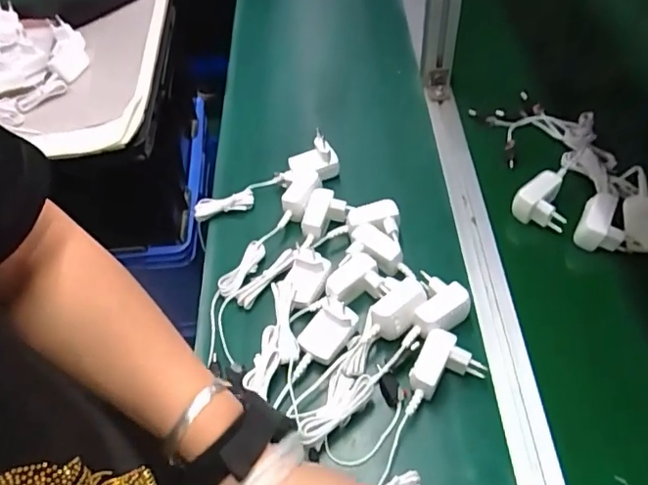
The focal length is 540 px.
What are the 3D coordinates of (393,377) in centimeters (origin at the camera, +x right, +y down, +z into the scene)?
(6.8, 13.1, 52.7)

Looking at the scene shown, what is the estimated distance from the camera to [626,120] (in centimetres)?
111.4

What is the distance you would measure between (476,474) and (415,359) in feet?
0.375

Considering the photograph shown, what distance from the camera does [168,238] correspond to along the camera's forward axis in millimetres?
925

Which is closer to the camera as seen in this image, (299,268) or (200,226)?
(299,268)

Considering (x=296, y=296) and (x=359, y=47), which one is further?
(x=359, y=47)

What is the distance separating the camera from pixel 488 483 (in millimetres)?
469

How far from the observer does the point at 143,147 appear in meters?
0.727

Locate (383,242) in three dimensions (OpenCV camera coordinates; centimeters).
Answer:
(6.5, -0.1, 59.9)

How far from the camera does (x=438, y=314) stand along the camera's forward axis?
1.789ft

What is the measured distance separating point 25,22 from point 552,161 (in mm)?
921

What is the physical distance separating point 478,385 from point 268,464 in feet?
0.846

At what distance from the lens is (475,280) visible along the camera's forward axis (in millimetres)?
617

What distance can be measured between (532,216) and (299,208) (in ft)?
0.908

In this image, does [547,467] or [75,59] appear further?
[75,59]

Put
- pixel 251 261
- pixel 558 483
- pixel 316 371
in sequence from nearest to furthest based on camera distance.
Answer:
pixel 558 483
pixel 316 371
pixel 251 261

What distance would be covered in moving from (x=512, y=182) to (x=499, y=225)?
5.7 cm

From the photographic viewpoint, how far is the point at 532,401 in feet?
1.774

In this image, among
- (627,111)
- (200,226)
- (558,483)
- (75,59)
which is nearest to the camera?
(558,483)

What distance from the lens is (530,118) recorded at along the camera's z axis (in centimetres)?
75.6

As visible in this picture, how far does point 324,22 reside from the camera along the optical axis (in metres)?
0.979

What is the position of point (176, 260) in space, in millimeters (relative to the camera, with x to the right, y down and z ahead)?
(-257, 32, 950)

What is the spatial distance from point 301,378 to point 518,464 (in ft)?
0.705
